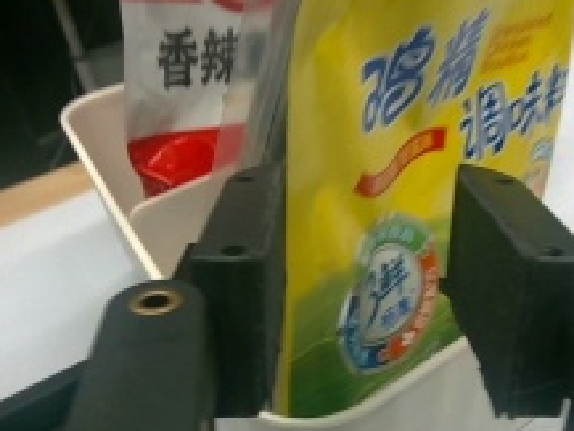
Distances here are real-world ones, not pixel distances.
1. How distant is the spot at pixel 387,210 from the spot at pixel 133,360?
They're about 0.094 m apart.
2. Point to the red packet.
183,56
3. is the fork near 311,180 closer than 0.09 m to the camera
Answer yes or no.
I can't tell, because I don't see any fork.
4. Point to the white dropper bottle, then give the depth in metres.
I'd need a view that shows the white dropper bottle, and this one doesn't.
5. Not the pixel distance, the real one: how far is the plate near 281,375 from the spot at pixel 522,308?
I can't spot any plate.
